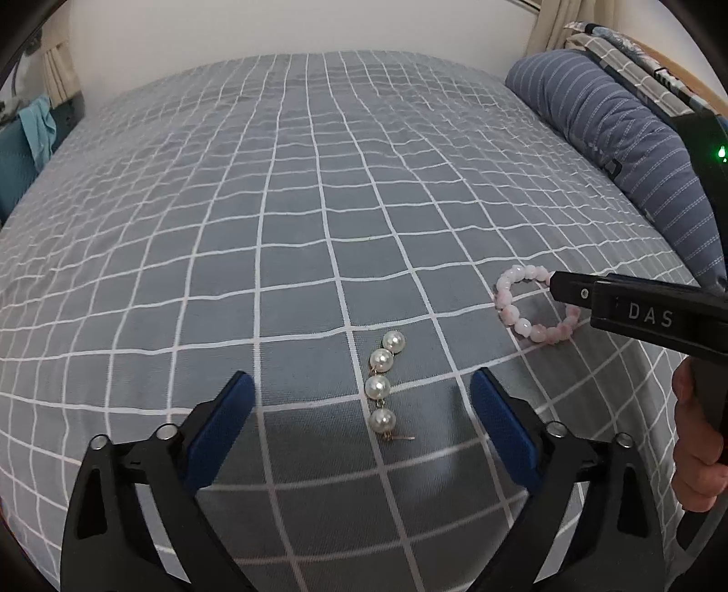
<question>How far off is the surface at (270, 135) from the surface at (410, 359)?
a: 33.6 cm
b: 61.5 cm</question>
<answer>a</answer>
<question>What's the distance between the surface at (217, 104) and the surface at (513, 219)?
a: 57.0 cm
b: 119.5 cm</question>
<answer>a</answer>
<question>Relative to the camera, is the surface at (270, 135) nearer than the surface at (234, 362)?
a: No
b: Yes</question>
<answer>a</answer>
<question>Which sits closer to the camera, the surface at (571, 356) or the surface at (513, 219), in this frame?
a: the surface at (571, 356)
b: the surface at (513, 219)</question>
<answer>a</answer>
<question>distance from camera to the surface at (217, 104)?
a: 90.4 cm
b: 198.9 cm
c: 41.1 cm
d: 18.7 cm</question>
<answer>c</answer>
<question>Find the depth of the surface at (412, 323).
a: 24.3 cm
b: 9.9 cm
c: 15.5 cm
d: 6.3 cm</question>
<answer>c</answer>
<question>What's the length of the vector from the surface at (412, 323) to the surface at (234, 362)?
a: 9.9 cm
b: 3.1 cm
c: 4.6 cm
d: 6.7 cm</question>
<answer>a</answer>
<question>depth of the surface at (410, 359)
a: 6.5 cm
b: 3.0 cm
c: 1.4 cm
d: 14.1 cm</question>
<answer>d</answer>
